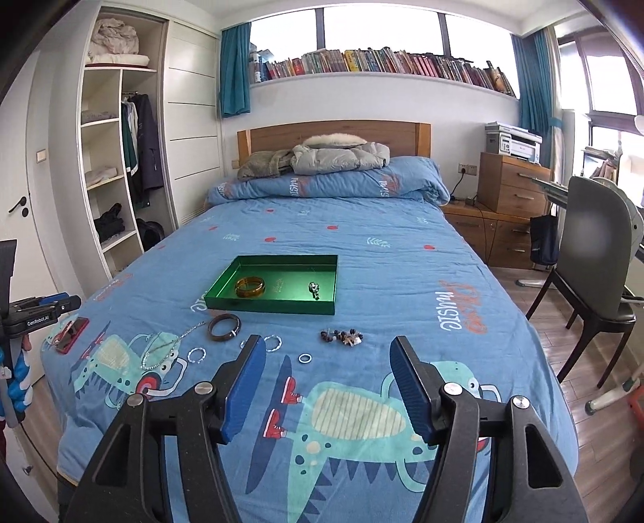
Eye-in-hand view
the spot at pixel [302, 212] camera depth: 47.2 inches.
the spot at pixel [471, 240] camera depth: 60.7 inches.
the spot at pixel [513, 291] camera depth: 52.6 inches.
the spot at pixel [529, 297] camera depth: 49.7 inches.
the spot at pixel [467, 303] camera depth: 20.3 inches.
